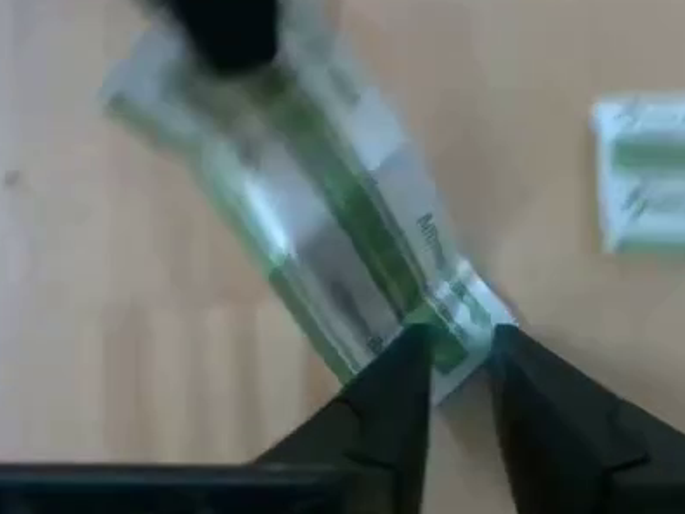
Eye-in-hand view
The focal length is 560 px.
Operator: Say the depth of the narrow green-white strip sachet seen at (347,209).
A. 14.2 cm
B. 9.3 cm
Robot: B
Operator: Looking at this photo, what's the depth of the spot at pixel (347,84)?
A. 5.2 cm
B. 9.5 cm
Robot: B
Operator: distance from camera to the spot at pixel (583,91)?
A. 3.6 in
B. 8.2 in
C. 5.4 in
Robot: A
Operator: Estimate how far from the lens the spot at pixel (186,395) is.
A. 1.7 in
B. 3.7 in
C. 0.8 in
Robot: B
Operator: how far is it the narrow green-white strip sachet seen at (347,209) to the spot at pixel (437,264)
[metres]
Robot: 0.017 m
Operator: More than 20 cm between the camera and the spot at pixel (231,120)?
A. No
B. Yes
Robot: A
